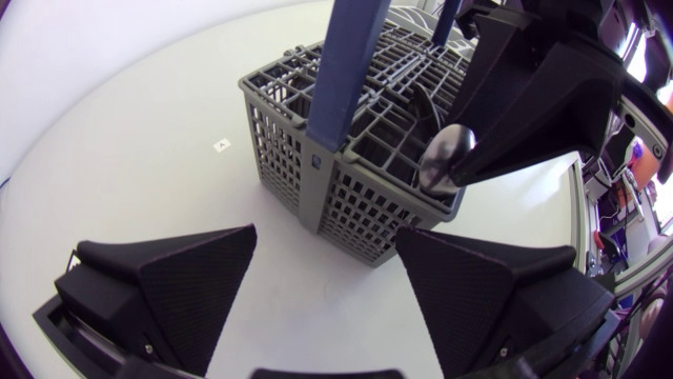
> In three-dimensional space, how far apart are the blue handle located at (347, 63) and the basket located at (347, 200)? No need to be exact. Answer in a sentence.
The distance from the blue handle located at (347, 63) to the basket located at (347, 200) is 8 cm.
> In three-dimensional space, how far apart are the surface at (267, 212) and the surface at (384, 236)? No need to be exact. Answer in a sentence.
The distance from the surface at (267, 212) to the surface at (384, 236) is 12 cm.
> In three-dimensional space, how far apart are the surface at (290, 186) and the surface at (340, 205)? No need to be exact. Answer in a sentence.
The distance from the surface at (290, 186) to the surface at (340, 205) is 4 cm.
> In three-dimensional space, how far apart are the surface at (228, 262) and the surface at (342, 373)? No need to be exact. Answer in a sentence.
The distance from the surface at (228, 262) to the surface at (342, 373) is 15 cm.
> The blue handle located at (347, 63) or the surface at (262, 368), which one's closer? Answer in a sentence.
Looking at the surface at (262, 368) and the blue handle located at (347, 63), what sits nearer the lens is the blue handle located at (347, 63).
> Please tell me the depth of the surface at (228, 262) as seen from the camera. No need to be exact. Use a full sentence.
The distance between the camera and the surface at (228, 262) comes out to 8 cm.
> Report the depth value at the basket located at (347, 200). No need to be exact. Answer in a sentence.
The picture puts the basket located at (347, 200) at a depth of 14 cm.
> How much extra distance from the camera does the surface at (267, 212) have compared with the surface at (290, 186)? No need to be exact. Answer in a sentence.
From the viewpoint, the surface at (267, 212) is farther than the surface at (290, 186) by approximately 4 cm.
